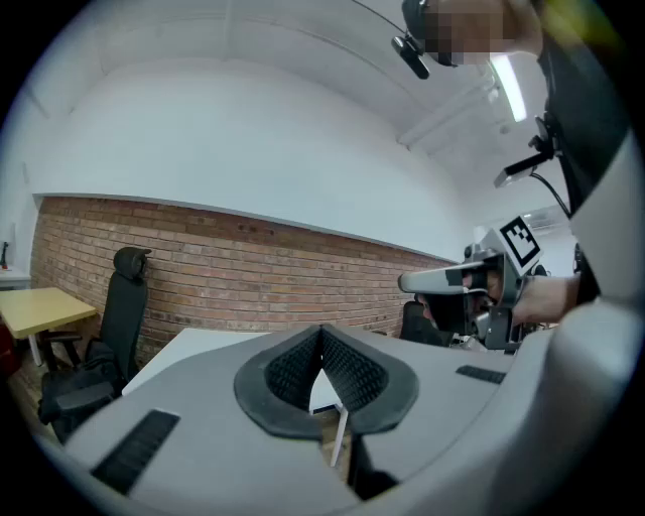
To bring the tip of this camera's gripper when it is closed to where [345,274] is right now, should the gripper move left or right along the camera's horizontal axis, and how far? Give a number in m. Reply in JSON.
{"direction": "right", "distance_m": 0.164}

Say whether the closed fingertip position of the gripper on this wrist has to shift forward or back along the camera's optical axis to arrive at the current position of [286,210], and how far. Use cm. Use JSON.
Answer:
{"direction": "forward", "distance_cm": 72.0}

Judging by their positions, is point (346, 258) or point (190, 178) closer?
point (190, 178)

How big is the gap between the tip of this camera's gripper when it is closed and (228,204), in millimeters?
821

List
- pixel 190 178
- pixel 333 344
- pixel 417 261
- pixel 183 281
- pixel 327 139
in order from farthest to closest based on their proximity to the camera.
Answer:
pixel 417 261
pixel 327 139
pixel 183 281
pixel 190 178
pixel 333 344

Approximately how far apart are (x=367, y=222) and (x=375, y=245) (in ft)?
0.930

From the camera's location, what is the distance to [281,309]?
89.8cm

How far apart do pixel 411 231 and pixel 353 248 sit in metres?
0.680

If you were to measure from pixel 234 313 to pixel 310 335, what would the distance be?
2.904 ft

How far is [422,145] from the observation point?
1696 millimetres

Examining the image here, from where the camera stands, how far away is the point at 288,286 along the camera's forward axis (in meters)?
0.934

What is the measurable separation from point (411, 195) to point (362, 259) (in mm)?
965

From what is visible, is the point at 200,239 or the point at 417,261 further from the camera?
the point at 417,261

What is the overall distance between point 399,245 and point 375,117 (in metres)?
1.543

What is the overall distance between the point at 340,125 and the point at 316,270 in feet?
4.162

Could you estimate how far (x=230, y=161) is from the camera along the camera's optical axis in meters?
0.695

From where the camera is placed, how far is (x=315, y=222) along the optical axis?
35.70 inches

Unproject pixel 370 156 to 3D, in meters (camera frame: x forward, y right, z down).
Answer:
(1.213, 0.439, -0.902)

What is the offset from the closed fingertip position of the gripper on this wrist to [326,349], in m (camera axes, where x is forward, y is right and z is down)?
(-0.011, -0.005, 0.014)

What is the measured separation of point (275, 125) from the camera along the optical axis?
0.831m

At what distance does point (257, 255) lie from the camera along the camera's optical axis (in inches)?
34.18

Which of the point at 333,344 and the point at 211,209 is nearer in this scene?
the point at 333,344

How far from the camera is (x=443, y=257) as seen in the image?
166.3 cm

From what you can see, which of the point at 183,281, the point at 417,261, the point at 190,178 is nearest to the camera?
the point at 190,178

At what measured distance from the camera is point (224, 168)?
68.0cm

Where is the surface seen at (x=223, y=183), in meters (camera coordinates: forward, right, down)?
(0.679, -0.522, -0.378)

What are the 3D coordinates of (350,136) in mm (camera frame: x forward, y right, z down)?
(1135, 247, -1053)
